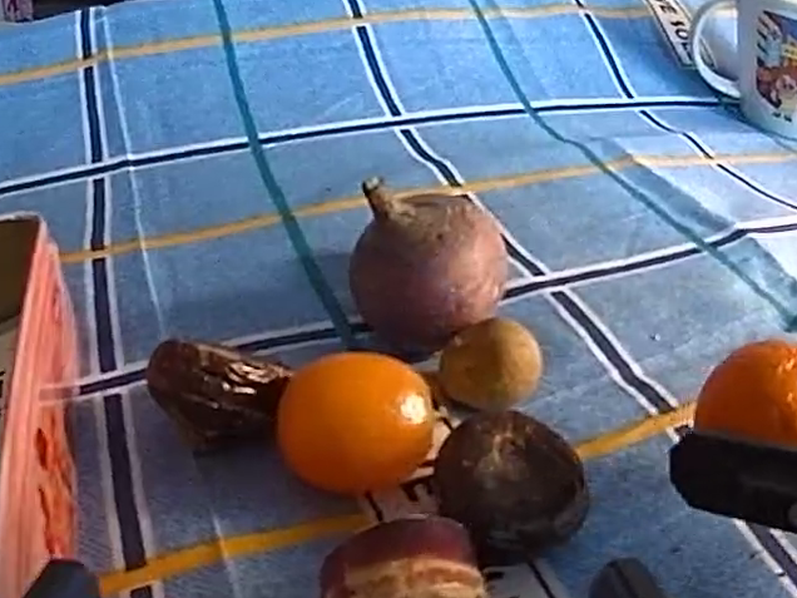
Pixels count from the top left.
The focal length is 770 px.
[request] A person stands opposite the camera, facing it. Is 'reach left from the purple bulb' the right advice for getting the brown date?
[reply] no
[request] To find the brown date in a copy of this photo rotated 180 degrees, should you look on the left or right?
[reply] right
